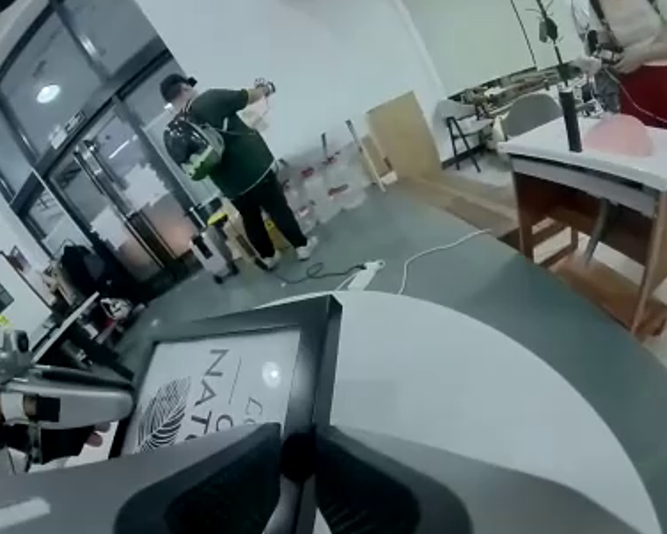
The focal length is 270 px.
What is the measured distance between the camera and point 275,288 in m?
1.940

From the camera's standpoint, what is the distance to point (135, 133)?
263.8cm

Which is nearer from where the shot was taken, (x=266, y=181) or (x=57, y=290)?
(x=266, y=181)

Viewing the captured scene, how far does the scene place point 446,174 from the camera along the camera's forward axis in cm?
286.0

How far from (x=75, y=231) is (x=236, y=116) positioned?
130.10 inches

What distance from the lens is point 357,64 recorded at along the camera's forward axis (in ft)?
8.320

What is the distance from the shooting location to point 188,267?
3502 millimetres

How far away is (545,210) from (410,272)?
669 millimetres

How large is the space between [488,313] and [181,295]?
3.247m

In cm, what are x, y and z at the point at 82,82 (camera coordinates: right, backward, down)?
(-297.8, -215.3, -240.0)

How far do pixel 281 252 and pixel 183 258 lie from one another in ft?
6.104

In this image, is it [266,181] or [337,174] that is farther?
[337,174]

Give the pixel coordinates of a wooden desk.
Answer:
(609, 183)

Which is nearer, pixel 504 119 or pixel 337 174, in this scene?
pixel 504 119

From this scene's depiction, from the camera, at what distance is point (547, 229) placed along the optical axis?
134.4cm

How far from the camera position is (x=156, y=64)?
7.730 feet

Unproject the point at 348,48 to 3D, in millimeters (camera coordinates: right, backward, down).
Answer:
(213, -2450, -2283)

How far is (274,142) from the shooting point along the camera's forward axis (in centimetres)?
274.0
